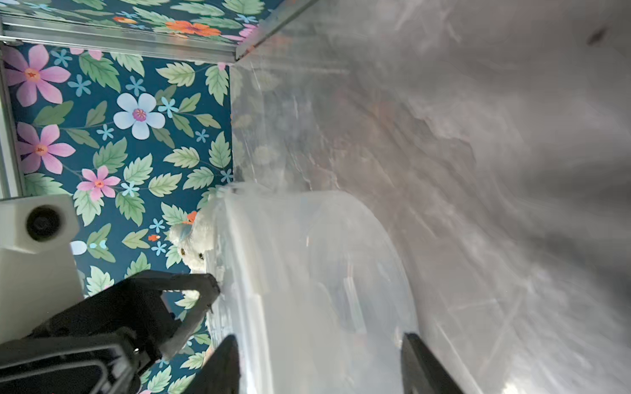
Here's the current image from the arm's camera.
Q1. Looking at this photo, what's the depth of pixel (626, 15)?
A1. 2.9 in

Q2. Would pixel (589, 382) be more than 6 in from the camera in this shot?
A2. no

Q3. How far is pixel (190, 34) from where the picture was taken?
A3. 19.6 in

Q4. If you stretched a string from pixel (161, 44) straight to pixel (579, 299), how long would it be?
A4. 25.8 in

